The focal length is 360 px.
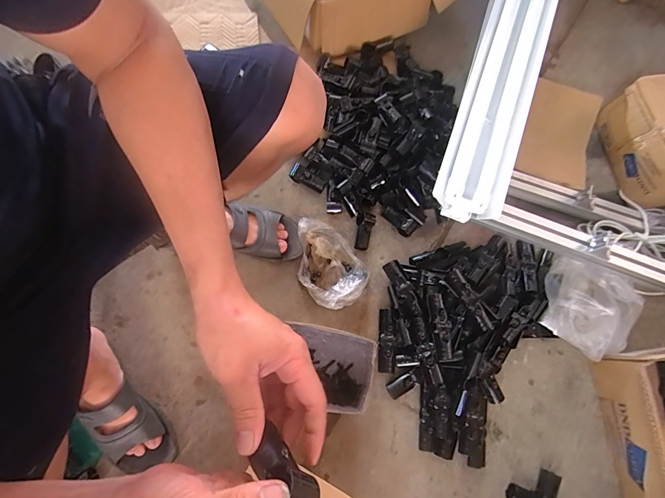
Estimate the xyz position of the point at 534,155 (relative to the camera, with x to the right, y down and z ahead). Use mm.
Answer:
(571, -264, 1040)

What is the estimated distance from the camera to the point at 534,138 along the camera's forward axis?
105.0cm

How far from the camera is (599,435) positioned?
773 mm

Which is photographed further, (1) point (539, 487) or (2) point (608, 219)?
(2) point (608, 219)

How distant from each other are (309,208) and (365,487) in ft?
1.919

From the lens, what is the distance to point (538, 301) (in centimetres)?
78.5

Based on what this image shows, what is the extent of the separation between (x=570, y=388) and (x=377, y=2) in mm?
998

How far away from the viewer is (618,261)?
71.2 centimetres

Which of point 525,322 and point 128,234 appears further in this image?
point 525,322

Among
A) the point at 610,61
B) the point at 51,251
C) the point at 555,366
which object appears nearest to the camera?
the point at 51,251

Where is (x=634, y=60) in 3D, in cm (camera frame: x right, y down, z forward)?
(84.8, -52.7, 104.3)

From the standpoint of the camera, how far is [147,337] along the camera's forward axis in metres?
0.717

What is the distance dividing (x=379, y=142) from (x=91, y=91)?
551 millimetres

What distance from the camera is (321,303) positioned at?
0.720 meters

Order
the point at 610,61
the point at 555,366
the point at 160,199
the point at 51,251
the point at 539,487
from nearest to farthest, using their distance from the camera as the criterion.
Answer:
1. the point at 160,199
2. the point at 51,251
3. the point at 539,487
4. the point at 555,366
5. the point at 610,61

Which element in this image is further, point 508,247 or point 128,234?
point 508,247

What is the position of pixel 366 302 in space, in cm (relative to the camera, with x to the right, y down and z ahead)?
(7.3, 11.7, 77.5)

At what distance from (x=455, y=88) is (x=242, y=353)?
90.9cm

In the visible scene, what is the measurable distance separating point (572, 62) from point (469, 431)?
1.047 m

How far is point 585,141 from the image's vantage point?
3.283 feet

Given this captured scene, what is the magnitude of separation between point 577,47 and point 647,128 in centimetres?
37.4

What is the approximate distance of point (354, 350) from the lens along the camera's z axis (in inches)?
29.25

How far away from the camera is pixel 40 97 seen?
0.436 meters
